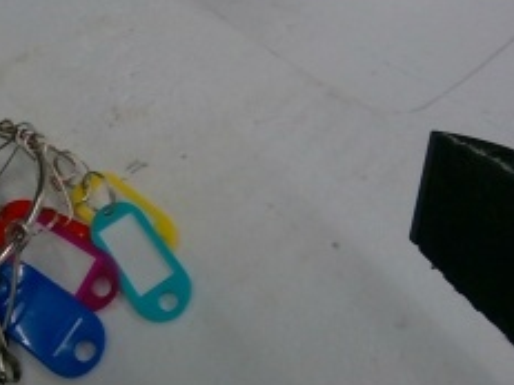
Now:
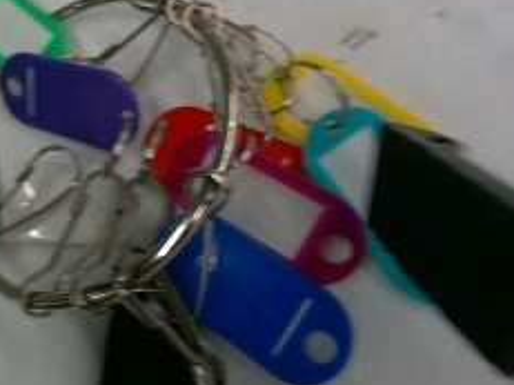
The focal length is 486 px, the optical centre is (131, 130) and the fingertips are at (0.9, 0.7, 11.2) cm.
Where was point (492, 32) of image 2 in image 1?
[209, 168]
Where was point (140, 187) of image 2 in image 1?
out of view
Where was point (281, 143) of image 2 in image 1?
[79, 224]
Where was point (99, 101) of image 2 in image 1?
out of view
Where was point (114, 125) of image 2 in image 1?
out of view
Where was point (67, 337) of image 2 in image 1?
out of view
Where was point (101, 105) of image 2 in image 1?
out of view
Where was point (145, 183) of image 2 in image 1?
out of view
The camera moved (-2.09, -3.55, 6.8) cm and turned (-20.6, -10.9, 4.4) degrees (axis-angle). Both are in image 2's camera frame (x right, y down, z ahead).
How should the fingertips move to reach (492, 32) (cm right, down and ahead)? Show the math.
In image 1: (209, 168)
Lens distortion: small
Without the rotation = (209, 168) rotated by (20.6, 10.9, -4.4) degrees = (310, -24)
Parallax in x = 310 - 492 = -182 px
Pixels from centre = 310 - 131 = 179 px
Depth = (focal length * move right - pixels from centre * move ahead) / parallax = (486 * (-2.09) - 179 * 6.8) / (-182) = (-1015.74 - 1217.2) / (-182) = -2232.94 / (-182) = 12.3 cm
Right of the camera ~ 9.3 cm
Down from the camera ~ -2.5 cm
From the fingertips = (right, down, depth) - fingertips = (9.3, -2.5, 12.3) - (0.9, 0.7, 11.2) = (8.4, -3.2, 1.1) cm
Between the fingers? no
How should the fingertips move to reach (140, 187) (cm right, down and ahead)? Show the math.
In image 1: out of view, so can't triangulate
Estimated depth ~ 12.9 cm
Right of the camera = (x - centre x) * depth / focal length = (140 - 131) * 12.9 / 486 = 0.2 cm
Down from the camera = (y - centre y) * depth / focal length = (187 - 130) * 12.9 / 486 = 1.5 cm
From the fingertips = (right, down, depth) - fingertips = (0.2, 1.5, 12.9) - (0.9, 0.7, 11.2) = (-0.7, 0.8, 1.7) cm
Between the fingers? maybe
